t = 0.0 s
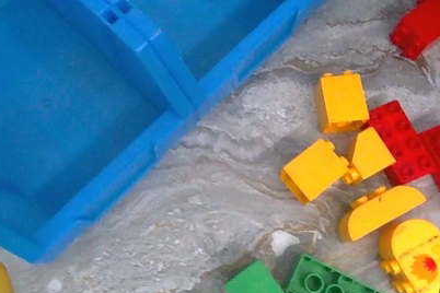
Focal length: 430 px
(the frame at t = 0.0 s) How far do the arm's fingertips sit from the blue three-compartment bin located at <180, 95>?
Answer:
21.3 centimeters away.
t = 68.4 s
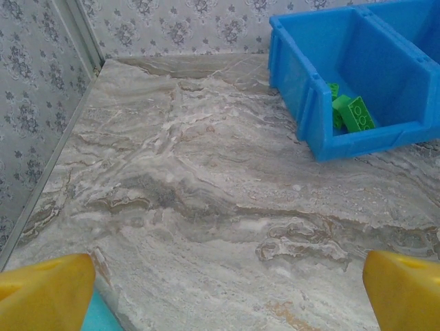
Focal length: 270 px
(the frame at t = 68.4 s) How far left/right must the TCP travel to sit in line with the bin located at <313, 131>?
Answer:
Close to 11.5 centimeters right.
